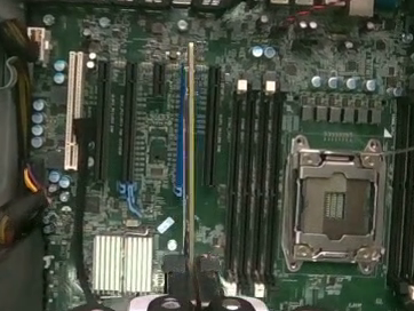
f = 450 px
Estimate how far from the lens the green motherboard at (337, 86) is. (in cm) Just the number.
34.6
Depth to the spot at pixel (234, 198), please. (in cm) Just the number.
34.2
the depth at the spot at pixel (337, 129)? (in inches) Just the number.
13.8
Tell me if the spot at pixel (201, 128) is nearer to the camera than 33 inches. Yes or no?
yes
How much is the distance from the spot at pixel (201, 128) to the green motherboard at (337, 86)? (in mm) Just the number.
107
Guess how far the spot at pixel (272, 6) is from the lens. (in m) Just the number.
0.329
